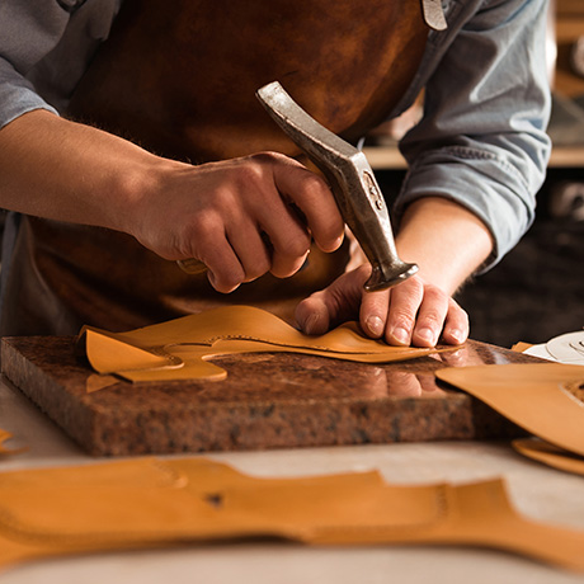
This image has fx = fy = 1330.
Say how far the speckled stone block located at (276, 403) is from the cut leather shape located at (222, 339).
1: 5.6 in 2: 9.3 in
1
Compute the norm of the vector from pixel (532, 52) to the hammer located at (342, 185).
1: 15.0 in 2: 8.8 in
1
Tell me how far into the scene the speckled stone block sits, measured from the camera.
1: 13.0 in 2: 27.4 in
2
Does the hammer located at (342, 185) appear deeper in the image than pixel (508, 127)?
1: Yes 2: No
2
How far is pixel (483, 61) to pixel (508, 127)?
1: 2.3 in 2: 3.9 in
1
Compare pixel (452, 88) with the cut leather shape located at (222, 339): which one is closer to the camera?
1: the cut leather shape located at (222, 339) 2: pixel (452, 88)
1
Give me the range from the camera to pixel (532, 52).
1: 91.8 in 2: 42.5 in
2
Give me the range from the camera to pixel (483, 61).
1: 41.9 in 2: 86.0 in 3: 20.4 in 4: 176.7 in
1
